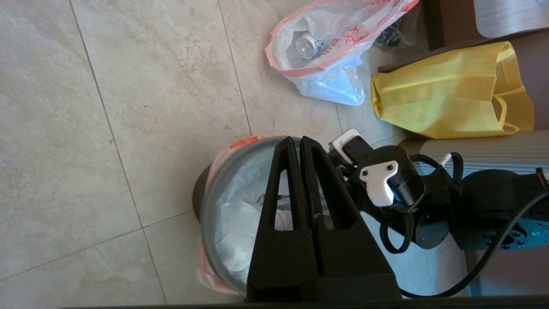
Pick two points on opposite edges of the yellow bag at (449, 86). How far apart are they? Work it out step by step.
True size: about 24.8 cm
Edge pixels: (443, 52), (458, 138)
Apparent size = sqrt((458 - 443)^2 + (138 - 52)^2) = 87 px
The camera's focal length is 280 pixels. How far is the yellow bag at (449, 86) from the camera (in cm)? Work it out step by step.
Depth = focal length * true size / apparent size = 280 * 24.8 / 87 = 79.8 cm
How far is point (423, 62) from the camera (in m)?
0.777
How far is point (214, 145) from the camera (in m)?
0.681
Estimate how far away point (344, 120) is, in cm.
86.8
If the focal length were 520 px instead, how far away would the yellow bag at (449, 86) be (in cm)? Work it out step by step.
Depth = focal length * true size / apparent size = 520 * 24.8 / 87 = 148.2 cm
